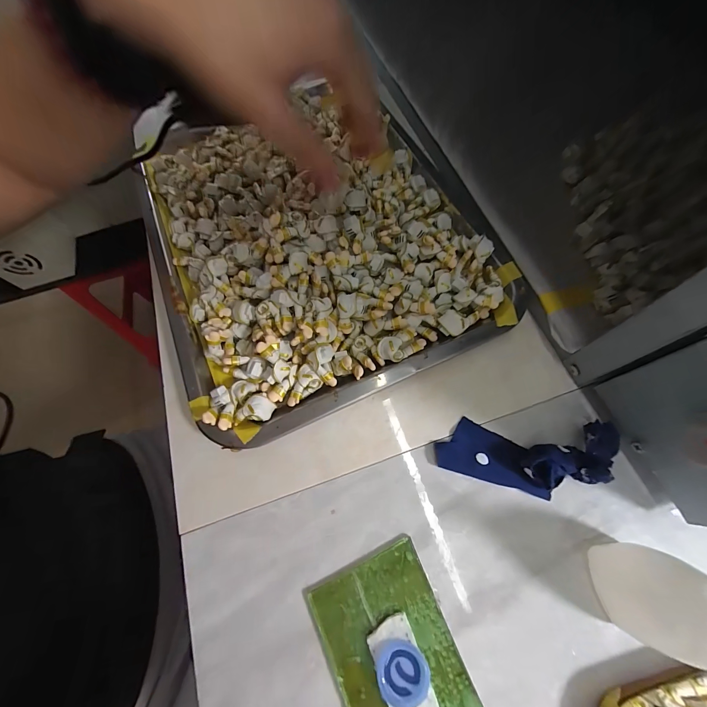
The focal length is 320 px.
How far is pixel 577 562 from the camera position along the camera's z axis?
0.19 meters

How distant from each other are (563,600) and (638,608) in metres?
0.04

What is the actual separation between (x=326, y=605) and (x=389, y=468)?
85mm

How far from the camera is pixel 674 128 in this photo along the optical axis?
0.28 m

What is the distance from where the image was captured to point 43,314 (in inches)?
40.22

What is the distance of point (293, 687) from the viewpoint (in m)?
0.17

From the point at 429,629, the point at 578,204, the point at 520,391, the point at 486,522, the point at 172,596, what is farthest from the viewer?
the point at 172,596

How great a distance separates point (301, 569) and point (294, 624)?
0.03 meters

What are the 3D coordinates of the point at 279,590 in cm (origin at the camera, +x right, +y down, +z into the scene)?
(-4.5, 14.3, 19.1)

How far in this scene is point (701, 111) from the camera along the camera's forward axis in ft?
0.93

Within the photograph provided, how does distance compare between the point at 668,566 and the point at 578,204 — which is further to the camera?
the point at 578,204

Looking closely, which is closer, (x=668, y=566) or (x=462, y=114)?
(x=668, y=566)

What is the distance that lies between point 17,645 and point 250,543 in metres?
0.19

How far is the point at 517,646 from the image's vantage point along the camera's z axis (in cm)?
17.4

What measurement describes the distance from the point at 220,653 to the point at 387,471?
139mm

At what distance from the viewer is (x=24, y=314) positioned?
39.69 inches

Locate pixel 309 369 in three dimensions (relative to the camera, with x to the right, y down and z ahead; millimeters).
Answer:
(-31, 11, 226)

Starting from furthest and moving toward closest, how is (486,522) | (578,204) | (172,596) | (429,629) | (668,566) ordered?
(172,596) → (578,204) → (486,522) → (429,629) → (668,566)

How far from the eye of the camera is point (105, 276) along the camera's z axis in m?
0.69

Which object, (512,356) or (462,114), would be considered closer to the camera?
(512,356)

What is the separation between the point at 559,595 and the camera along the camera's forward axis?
18.1 cm

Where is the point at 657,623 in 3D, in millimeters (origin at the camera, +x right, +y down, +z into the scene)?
(139, 123, 145)

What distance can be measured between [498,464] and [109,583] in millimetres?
321
